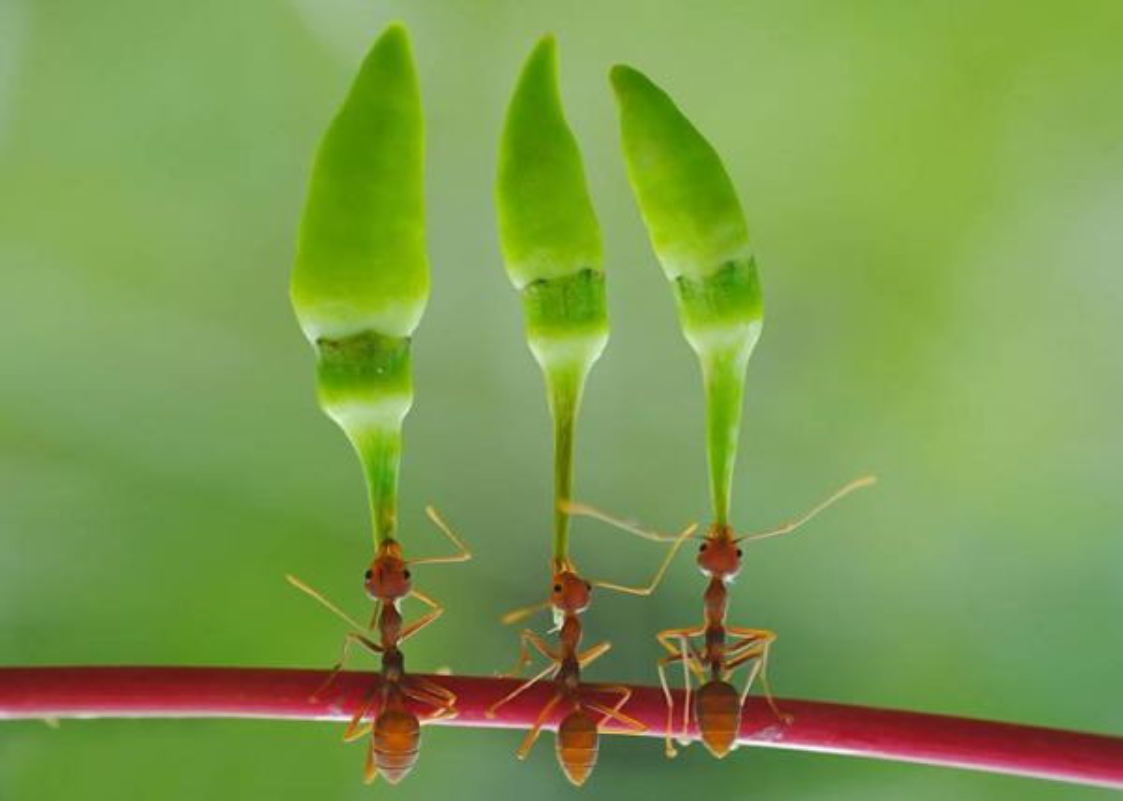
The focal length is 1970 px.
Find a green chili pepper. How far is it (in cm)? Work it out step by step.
Pixel: (553, 253)
Endpoints: (538, 43), (564, 556)
Span in pixels = √((564 - 538)² + (556 - 43)²) = 514 px
Physical span ≈ 1.9 cm
Depth = focal length × physical span / span in pixels = 1970 × 1.9 / 514 = 7.3 cm
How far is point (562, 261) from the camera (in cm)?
7.3
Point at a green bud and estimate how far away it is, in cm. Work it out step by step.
Pixel: (367, 264)
Endpoints: (375, 534), (393, 25)
Span in pixels = √((393 - 375)² + (534 - 25)²) = 509 px
Physical span ≈ 1.9 cm
Depth = focal length × physical span / span in pixels = 1970 × 1.9 / 509 = 7.4 cm
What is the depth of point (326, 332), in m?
0.071
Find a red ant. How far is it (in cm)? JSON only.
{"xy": [719, 633], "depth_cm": 8.0}
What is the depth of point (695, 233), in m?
0.074
